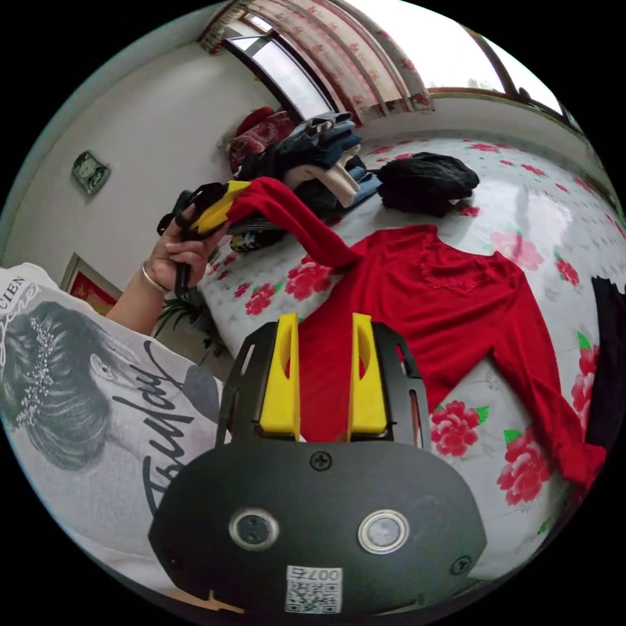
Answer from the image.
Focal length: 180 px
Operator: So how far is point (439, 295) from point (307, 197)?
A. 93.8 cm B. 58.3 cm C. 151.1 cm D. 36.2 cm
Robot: B. 58.3 cm
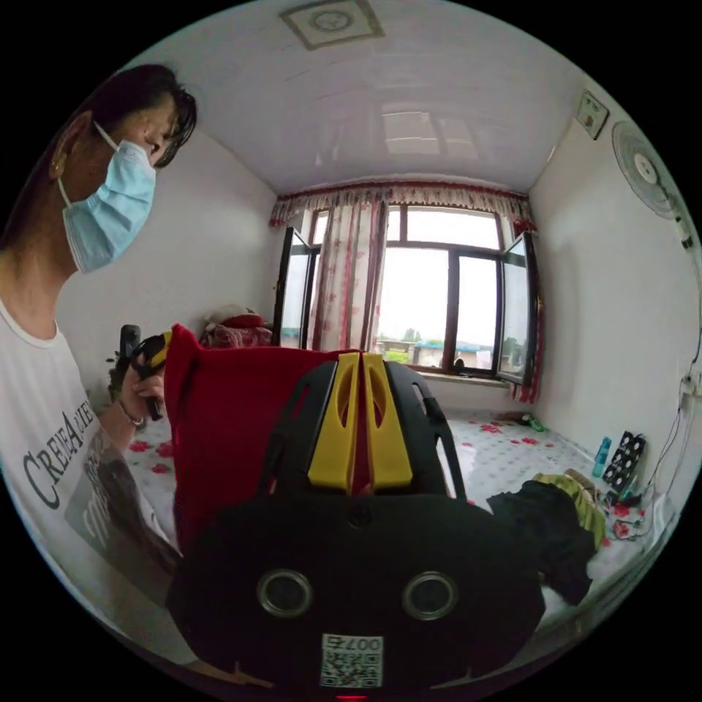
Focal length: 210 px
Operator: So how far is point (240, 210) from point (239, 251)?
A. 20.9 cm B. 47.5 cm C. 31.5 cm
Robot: B. 47.5 cm
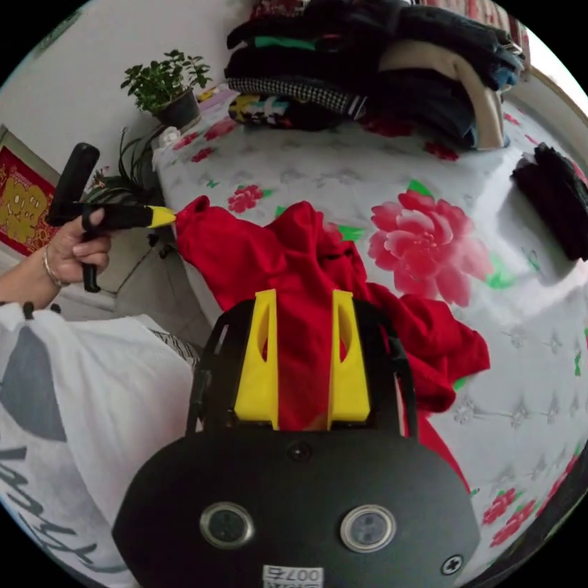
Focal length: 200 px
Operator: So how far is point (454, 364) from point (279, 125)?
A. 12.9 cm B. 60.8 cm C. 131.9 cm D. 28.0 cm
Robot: B. 60.8 cm
